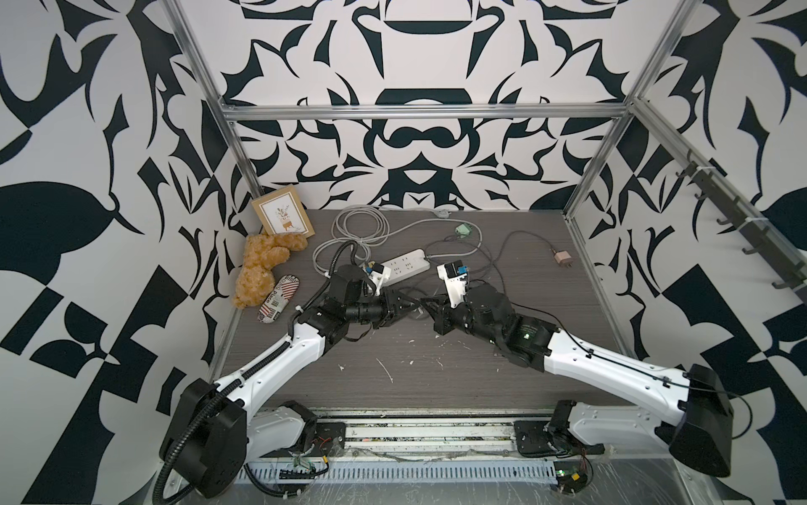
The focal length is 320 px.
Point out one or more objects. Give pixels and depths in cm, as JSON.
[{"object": "tan teddy bear", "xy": [263, 252], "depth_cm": 99.1}, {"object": "framed plant picture", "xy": [282, 211], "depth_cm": 107.3}, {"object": "dark usb cable pink charger", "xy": [496, 253], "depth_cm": 111.4}]
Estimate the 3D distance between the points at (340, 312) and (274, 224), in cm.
56.9
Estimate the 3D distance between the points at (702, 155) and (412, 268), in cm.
77.5
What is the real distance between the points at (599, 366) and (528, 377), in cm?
40.9
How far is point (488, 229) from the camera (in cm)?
117.0
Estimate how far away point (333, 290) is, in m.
0.625
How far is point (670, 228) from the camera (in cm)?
80.8
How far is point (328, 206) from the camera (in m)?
1.249
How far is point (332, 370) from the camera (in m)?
0.861
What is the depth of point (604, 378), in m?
0.472
